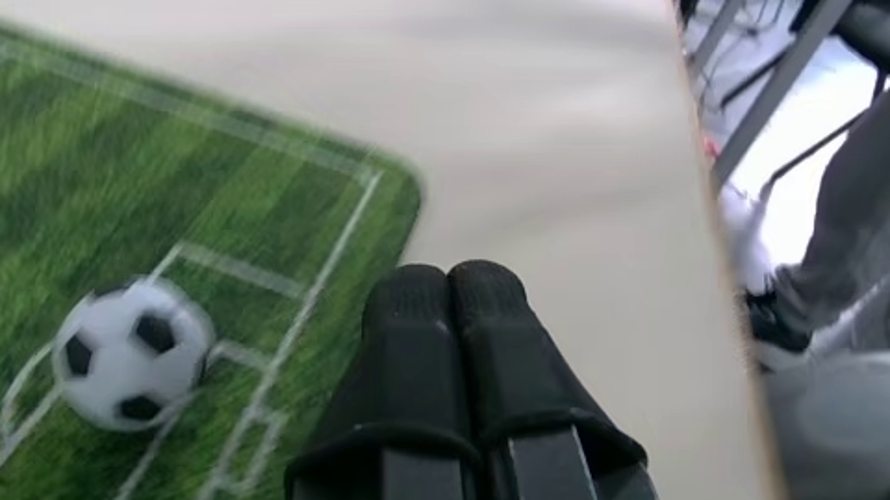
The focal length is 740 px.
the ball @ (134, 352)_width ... 25mm
